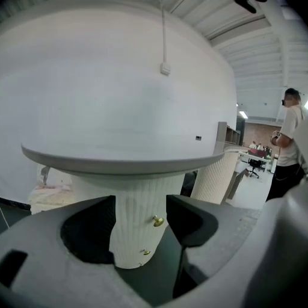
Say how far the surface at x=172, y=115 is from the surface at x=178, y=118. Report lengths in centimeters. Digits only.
7.9
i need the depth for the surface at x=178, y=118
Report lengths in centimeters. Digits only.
82.2
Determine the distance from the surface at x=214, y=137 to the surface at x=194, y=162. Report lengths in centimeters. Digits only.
146.4
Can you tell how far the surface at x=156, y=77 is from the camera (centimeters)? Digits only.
62.2
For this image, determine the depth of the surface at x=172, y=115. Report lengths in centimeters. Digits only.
78.0
